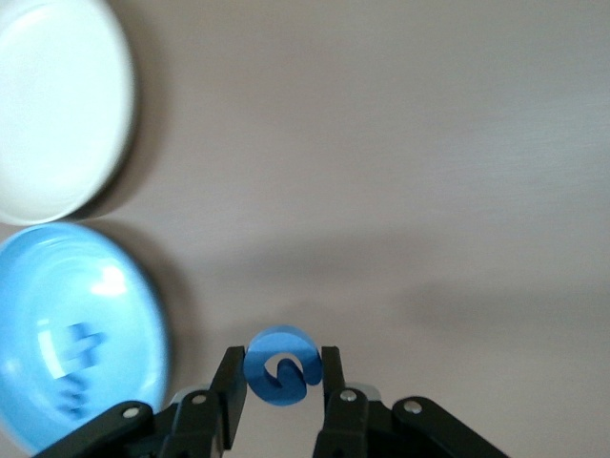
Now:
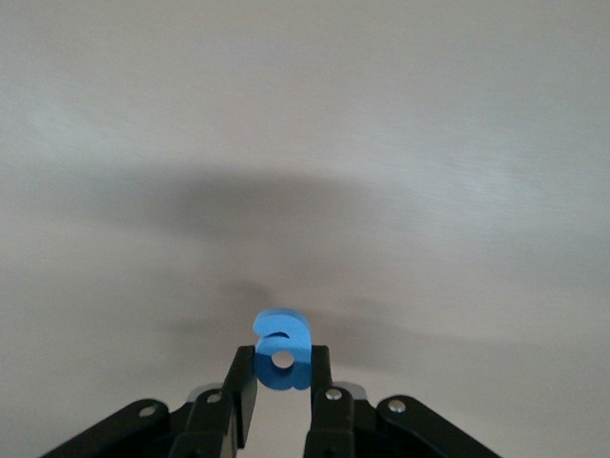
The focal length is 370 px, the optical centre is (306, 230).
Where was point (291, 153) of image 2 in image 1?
out of view
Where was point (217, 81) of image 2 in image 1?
[563, 53]
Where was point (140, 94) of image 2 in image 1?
[489, 97]
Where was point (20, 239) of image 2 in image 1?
[413, 264]
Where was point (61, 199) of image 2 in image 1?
[442, 215]
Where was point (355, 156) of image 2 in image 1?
out of view
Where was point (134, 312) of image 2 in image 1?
[550, 292]
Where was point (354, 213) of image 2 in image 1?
out of view
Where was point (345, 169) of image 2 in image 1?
out of view
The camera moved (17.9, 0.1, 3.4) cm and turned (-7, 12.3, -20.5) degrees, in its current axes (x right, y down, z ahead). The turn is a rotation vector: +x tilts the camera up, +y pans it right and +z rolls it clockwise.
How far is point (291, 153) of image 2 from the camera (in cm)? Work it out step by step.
Same point in image 1: out of view, so can't triangulate
Estimated depth: about 19.6 cm
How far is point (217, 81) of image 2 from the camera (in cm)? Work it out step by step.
Same point in image 1: (563, 53)
Lens distortion: small
Corrected for the turn = (563, 53) rotated by (7, -12.3, 20.5) degrees = (517, 105)
Disparity in x = 517 - 217 = 300 px
Pixels from centre = 517 - 306 = 211 px
Depth = (focal length * move right - pixels from centre * move ahead) / disparity = (370 * 17.9 - 211 * 3.4) / 300 = (6623 - 717.4) / 300 = 5905.6 / 300 = 19.7 cm
